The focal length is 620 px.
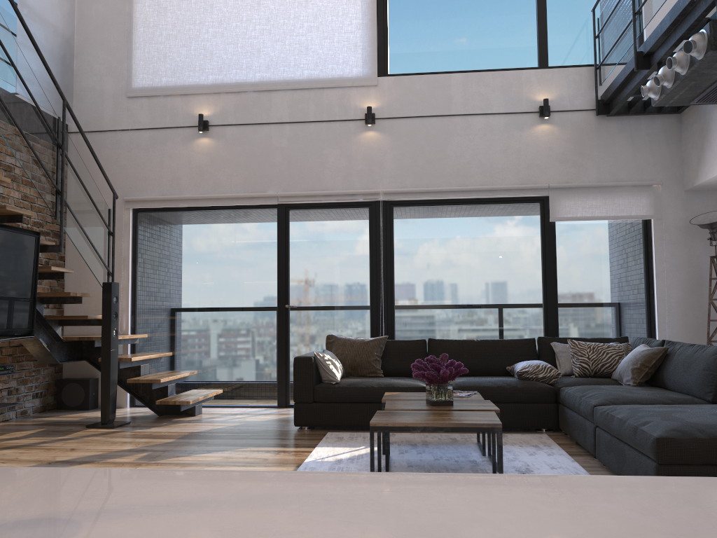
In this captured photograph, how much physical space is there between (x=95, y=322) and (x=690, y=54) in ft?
16.4

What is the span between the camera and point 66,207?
4.78 m

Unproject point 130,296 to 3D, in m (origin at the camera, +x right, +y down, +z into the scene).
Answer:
(-2.35, 0.19, 6.39)

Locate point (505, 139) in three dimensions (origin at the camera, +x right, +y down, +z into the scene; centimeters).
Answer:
(144, -137, 608)

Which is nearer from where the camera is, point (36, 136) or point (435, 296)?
point (36, 136)

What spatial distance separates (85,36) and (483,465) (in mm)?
5943

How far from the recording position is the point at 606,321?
19.5 feet

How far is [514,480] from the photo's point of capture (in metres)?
0.62

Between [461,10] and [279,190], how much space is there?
8.50 ft

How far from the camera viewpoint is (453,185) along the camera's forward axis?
610cm

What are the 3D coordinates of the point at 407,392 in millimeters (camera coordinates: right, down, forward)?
(341, 798, 4344)

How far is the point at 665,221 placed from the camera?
588 cm

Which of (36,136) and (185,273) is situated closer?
(36,136)

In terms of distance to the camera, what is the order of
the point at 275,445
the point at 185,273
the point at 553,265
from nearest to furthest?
the point at 275,445 < the point at 553,265 < the point at 185,273

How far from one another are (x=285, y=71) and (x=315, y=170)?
1082 mm

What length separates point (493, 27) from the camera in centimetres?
623

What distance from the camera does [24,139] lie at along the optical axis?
14.1 feet

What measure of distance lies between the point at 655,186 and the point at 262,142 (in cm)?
385

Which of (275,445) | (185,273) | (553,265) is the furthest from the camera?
(185,273)

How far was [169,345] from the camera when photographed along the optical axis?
635 cm

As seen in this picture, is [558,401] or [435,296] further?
[435,296]

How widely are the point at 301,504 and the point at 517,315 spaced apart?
225 inches

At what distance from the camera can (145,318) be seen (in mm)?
6396
